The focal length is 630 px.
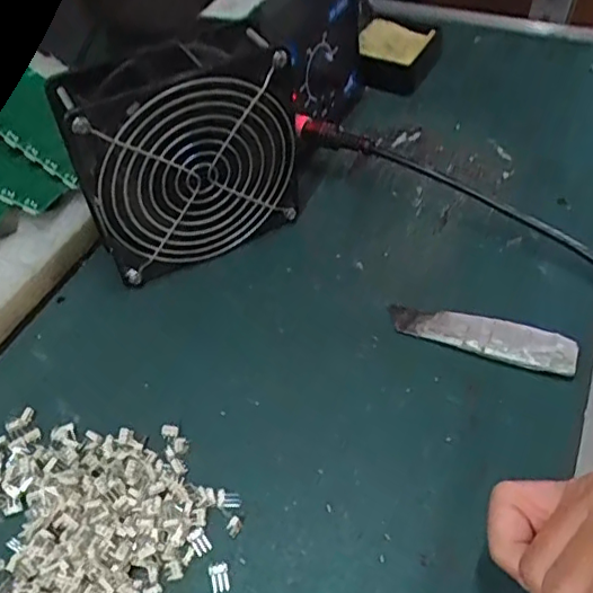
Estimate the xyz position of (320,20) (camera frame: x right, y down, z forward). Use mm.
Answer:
(16, -178, 410)

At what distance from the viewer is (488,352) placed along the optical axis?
332 millimetres

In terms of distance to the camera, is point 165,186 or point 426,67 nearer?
point 165,186

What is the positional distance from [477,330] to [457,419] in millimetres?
54

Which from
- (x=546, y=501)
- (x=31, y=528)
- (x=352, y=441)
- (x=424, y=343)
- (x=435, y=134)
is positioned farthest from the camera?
(x=435, y=134)

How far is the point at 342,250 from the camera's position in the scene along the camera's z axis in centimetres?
38.7

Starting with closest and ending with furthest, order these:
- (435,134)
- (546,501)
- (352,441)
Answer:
(546,501)
(352,441)
(435,134)

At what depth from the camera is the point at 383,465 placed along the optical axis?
29.9 cm

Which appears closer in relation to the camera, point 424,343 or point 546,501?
point 546,501

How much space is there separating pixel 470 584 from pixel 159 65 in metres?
0.277

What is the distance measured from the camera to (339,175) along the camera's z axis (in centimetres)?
43.6

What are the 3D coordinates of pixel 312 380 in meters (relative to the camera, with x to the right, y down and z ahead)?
(0.009, 0.044, 0.334)

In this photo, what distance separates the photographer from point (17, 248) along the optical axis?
1.172 feet

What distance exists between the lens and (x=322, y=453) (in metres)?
0.304

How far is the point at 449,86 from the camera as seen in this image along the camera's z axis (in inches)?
19.54

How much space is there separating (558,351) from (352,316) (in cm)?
10.9

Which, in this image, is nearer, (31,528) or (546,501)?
(546,501)

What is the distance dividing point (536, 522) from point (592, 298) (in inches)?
6.82

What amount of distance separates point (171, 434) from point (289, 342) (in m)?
0.080

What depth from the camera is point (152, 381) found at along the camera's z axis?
13.11 inches

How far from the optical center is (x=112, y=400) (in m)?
0.326

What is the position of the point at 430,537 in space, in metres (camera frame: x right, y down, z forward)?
(0.058, 0.105, 0.277)

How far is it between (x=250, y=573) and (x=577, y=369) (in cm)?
19.1
